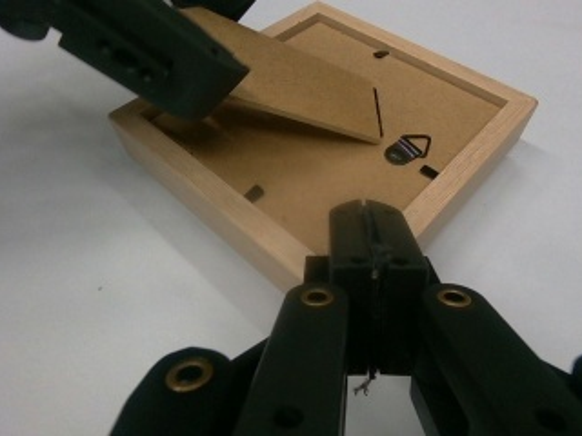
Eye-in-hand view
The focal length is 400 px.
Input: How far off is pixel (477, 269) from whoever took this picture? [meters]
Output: 0.141 m.
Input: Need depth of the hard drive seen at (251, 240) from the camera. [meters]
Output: I don't see the hard drive anywhere in the frame.
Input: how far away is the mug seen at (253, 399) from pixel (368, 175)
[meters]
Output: I can't spot any mug.
